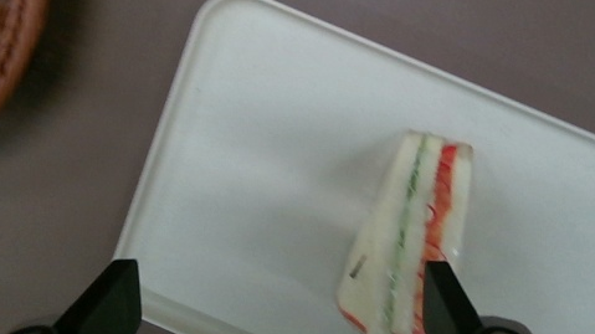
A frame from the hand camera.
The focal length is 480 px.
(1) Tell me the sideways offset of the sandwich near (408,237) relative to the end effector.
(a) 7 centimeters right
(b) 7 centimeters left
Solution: (a)
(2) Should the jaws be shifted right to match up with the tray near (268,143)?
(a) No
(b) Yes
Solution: (a)
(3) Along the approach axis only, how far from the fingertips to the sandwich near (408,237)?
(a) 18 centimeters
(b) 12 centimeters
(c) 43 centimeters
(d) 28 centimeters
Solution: (b)
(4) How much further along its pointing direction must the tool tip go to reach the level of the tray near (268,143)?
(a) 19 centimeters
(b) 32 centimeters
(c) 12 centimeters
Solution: (a)
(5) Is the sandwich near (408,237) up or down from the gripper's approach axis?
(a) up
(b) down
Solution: (b)
